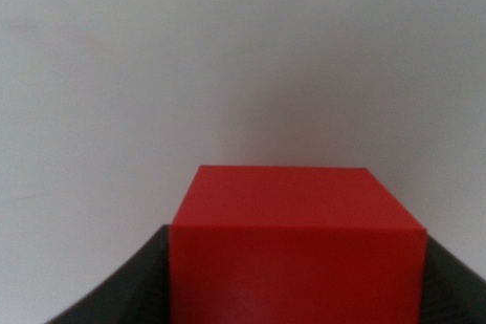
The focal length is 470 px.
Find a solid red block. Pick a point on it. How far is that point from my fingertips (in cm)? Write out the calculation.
Where the fingertips would meet: pixel (284, 265), depth ≈ 11.9 cm
Solid red block: pixel (297, 241), depth ≈ 9.3 cm
Forward = object depth - fingertip depth = 9.3 - 11.9 = -2.6 cm
Right of the fingertips ≈ 0.1 cm
Down from the fingertips ≈ -1.2 cm
Total distance = √(forward² + right² + down²) = √((-2.6)² + 0.1² + (-1.2)²) = 2.9 cm
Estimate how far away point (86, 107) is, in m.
0.150
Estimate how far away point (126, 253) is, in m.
0.158
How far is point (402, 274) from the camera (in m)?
0.096
